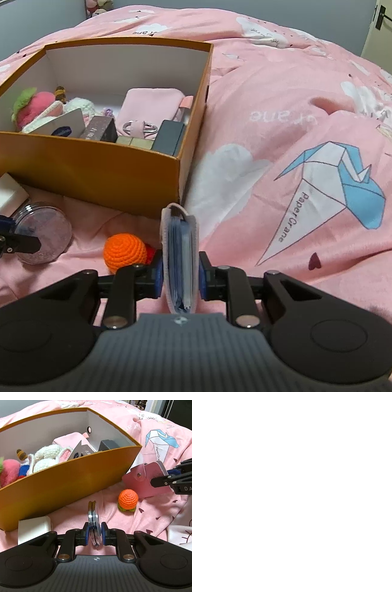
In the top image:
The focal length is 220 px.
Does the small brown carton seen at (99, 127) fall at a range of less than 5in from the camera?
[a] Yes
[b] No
b
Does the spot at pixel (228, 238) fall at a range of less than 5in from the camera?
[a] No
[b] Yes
a
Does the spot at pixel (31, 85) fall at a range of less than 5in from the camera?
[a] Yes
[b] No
b
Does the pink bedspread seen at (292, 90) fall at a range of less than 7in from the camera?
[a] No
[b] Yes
a
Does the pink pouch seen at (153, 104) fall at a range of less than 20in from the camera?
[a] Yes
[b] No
a
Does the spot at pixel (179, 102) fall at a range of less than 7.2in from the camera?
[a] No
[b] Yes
a
